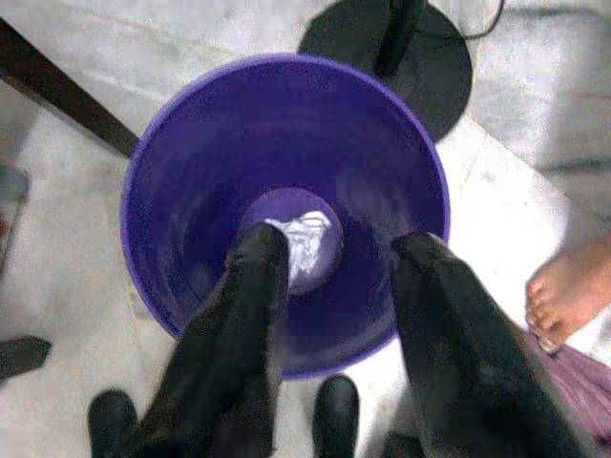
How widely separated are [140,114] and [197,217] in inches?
11.36

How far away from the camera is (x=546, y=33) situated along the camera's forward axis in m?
0.656

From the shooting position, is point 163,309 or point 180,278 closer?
point 163,309

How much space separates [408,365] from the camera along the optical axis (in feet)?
0.265

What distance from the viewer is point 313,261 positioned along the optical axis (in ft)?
1.872

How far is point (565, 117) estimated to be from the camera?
645 mm

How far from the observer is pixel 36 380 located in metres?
0.572

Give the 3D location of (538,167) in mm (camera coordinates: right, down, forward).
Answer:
(385, -98, 636)

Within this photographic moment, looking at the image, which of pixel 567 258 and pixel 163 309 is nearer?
pixel 163 309

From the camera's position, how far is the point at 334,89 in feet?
1.095

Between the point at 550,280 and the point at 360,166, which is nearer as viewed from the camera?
the point at 360,166

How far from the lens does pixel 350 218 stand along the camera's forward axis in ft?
1.779

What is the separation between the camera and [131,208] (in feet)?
0.939

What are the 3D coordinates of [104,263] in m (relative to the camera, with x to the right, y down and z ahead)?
(-0.304, 0.056, 0.588)

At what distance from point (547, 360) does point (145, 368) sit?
0.582m

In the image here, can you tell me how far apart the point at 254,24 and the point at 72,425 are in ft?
2.208

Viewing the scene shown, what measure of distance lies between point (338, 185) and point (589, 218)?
0.436 m
